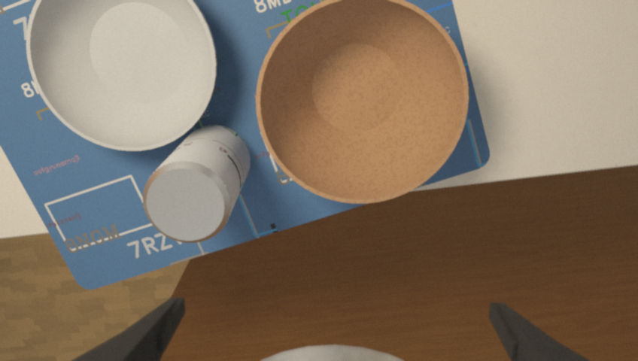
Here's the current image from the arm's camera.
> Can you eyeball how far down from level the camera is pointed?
71 degrees
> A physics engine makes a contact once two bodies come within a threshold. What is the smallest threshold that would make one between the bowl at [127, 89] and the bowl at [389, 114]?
43 millimeters
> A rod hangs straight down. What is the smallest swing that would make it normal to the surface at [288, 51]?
63 degrees
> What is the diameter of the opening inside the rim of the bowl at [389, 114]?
159 millimeters
